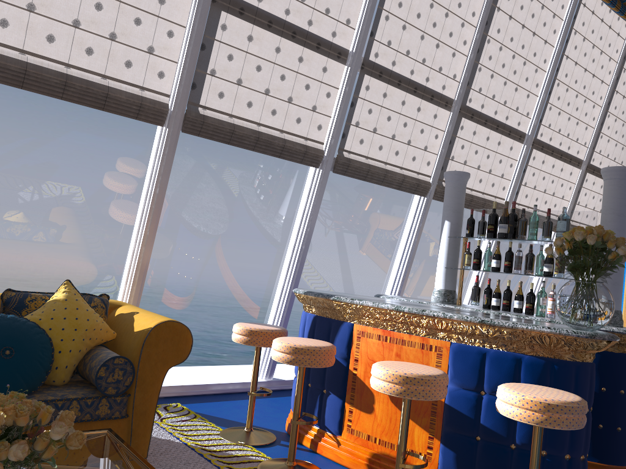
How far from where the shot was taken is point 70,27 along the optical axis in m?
3.52

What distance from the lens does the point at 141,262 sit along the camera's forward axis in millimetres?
4220

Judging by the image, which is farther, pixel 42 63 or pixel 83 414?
pixel 42 63

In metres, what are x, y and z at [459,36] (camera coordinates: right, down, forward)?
(1.39, -2.11, 5.61)

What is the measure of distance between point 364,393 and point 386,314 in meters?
0.54

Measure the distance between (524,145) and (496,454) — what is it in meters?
4.82

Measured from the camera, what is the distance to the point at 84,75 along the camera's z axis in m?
3.64

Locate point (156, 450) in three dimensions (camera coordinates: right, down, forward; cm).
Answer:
(-103, 129, 332)

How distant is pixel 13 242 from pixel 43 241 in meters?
1.09

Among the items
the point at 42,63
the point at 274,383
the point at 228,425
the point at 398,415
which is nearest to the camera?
the point at 398,415

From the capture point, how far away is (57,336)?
2.93 metres

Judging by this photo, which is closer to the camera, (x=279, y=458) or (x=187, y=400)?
(x=279, y=458)

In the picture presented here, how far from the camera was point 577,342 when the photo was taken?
279 cm

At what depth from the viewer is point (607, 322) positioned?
9.19ft

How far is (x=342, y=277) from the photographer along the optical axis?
27404mm

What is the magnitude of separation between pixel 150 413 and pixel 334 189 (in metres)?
24.6

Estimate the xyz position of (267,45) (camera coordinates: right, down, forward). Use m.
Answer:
(-0.46, -1.57, 4.37)

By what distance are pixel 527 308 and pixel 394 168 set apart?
2.13m

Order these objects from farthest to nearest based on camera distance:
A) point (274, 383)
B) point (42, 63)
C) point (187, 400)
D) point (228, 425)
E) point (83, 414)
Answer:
1. point (274, 383)
2. point (187, 400)
3. point (228, 425)
4. point (42, 63)
5. point (83, 414)

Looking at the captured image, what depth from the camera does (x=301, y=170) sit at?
88.0 ft

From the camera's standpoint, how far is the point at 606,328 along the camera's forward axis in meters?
3.63

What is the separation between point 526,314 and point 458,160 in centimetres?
255

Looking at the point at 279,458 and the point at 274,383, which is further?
the point at 274,383
